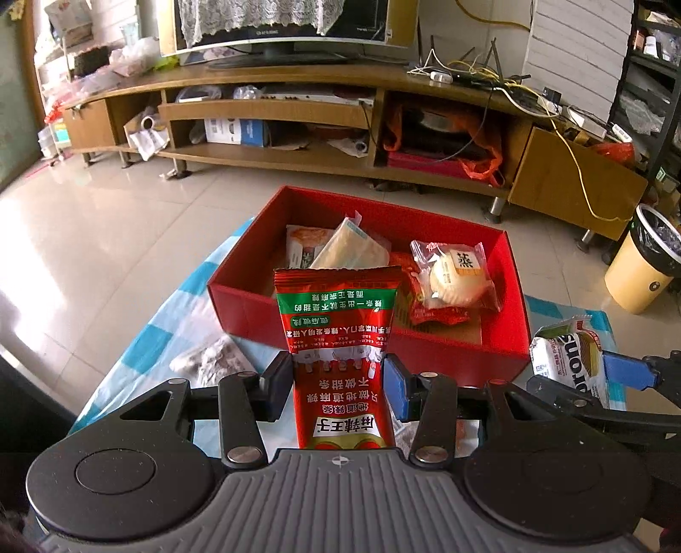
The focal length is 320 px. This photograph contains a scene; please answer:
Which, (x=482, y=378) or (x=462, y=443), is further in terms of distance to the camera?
(x=482, y=378)

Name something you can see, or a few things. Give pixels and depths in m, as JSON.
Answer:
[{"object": "red sachet", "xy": [340, 362], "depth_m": 0.151}]

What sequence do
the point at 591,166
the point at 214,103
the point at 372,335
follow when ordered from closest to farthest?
the point at 372,335, the point at 591,166, the point at 214,103

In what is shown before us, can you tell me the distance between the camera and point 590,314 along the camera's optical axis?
1.165 feet

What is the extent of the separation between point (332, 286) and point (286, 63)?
0.942 metres

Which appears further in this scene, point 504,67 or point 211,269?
point 504,67

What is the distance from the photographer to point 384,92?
27.17 inches

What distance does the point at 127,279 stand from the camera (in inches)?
27.97

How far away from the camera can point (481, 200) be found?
984 mm

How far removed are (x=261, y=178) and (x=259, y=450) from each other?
3.505ft

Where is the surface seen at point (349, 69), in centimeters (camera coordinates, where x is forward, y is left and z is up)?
(73.0, -2.4, 60.3)

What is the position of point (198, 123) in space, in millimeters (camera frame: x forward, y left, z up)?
(938, 499, 579)

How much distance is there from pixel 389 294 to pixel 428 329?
0.629ft

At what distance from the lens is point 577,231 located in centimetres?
92.3

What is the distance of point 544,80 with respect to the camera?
0.758 metres

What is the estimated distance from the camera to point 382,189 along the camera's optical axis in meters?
0.975

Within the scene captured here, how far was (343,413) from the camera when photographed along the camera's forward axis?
0.153 m

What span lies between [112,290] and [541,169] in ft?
3.863
